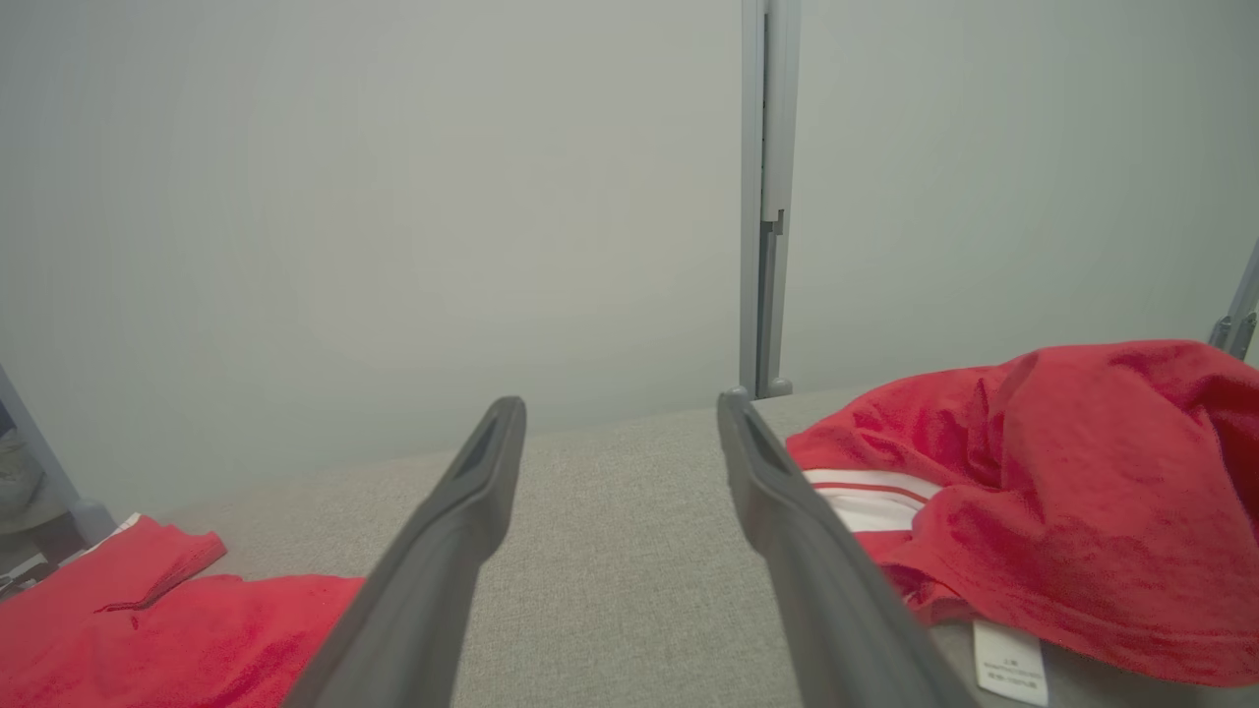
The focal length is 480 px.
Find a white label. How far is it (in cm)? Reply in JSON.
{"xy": [1007, 647], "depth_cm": 20.6}
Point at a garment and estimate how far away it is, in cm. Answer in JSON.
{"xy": [1038, 480], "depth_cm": 20.0}
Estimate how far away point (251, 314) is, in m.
0.563
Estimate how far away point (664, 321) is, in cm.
68.5
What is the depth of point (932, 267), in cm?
73.7
